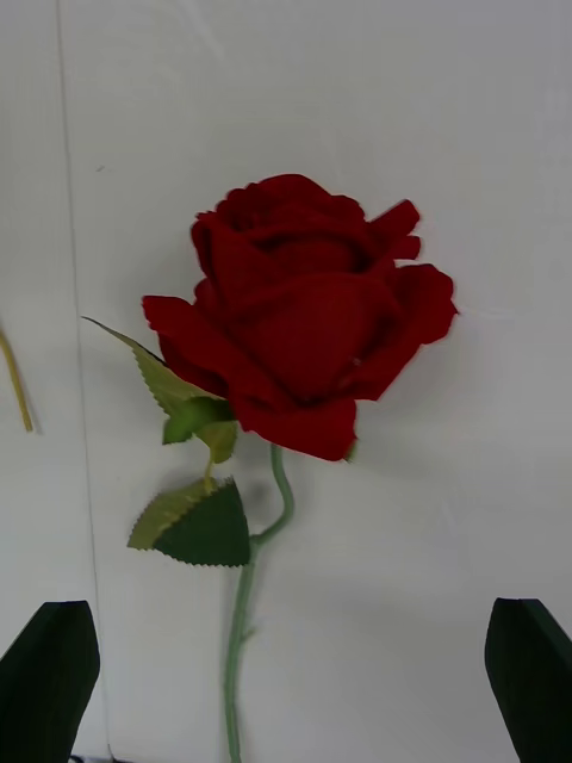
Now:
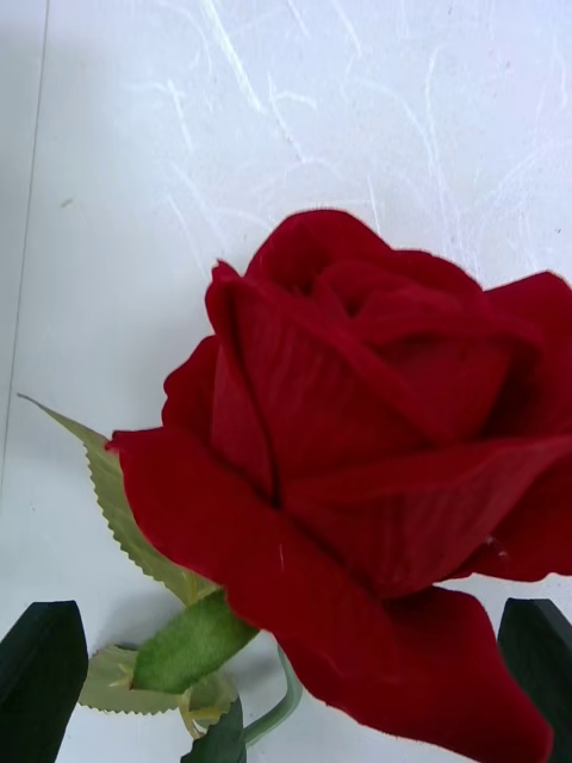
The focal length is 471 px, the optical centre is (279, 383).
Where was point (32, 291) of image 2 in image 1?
[82, 244]
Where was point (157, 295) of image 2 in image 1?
[178, 232]
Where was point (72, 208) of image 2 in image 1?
[102, 176]
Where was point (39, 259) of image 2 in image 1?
[83, 218]
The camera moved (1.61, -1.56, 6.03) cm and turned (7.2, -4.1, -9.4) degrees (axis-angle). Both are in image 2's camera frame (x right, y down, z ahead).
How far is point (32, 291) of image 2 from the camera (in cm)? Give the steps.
Match in image 1: (82, 244)
Lens distortion: small
Without the rotation = (82, 244) rotated by (-7.2, 4.1, 9.4) degrees = (145, 283)
Shift in x = 145 - 32 = 113 px
Pixels from centre = 145 - 279 = -134 px
Depth = (focal length * move right - pixels from centre * move ahead) / shift = (471 * 1.61 - (-134) * 6.03) / 113 = (758.31 - (-808.02)) / 113 = 1566.33 / 113 = 13.9 cm
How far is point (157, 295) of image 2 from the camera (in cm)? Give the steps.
Match in image 1: (178, 232)
Lens distortion: small
Without the rotation = (178, 232) rotated by (-7.2, 4.1, 9.4) degrees = (235, 285)
Shift in x = 235 - 157 = 78 px
Pixels from centre = 235 - 279 = -44 px
Depth = (focal length * move right - pixels from centre * move ahead) / shift = (471 * 1.61 - (-44) * 6.03) / 78 = (758.31 - (-265.32)) / 78 = 1023.63 / 78 = 13.1 cm
